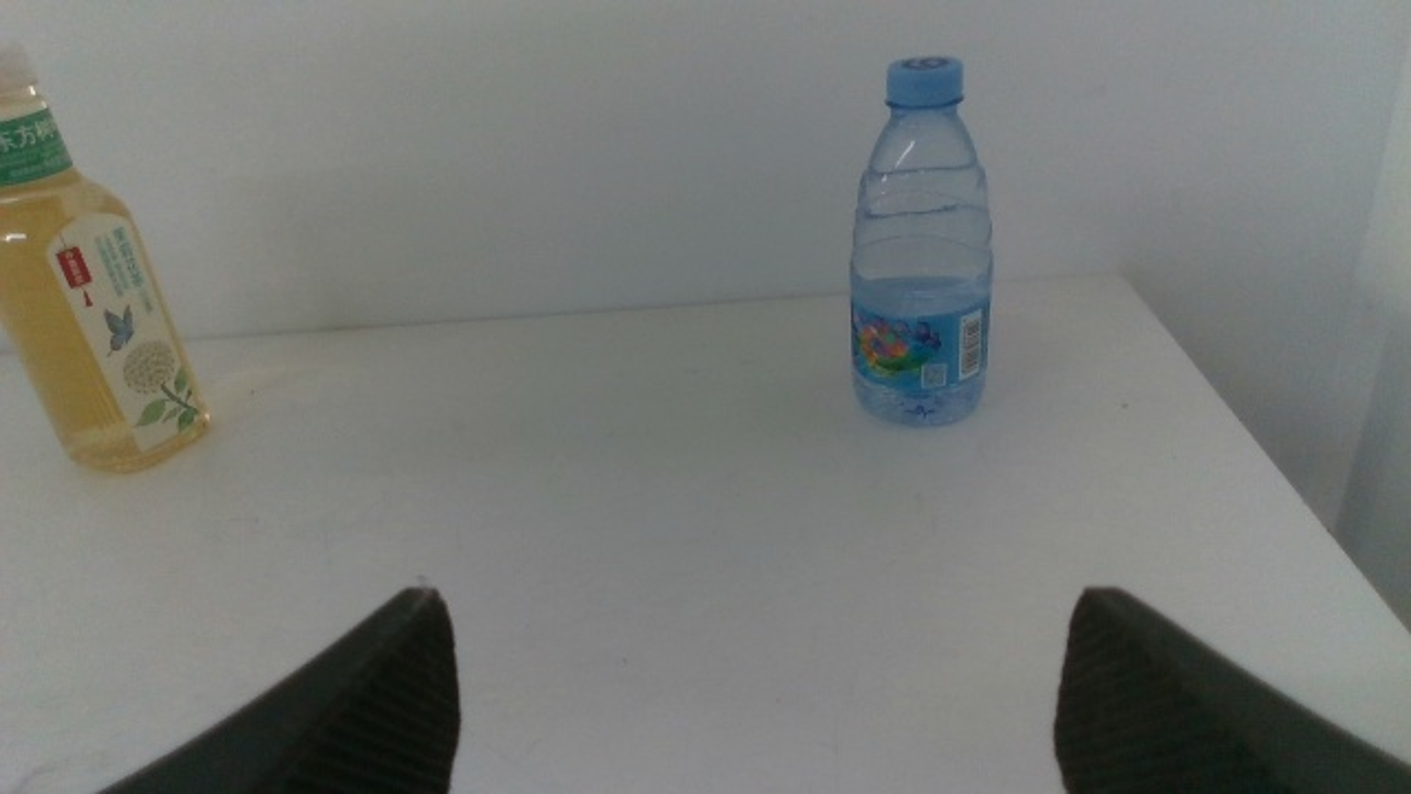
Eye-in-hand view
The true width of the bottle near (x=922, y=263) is 6.0 centimetres.
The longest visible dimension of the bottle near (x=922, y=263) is 16.6 centimetres.
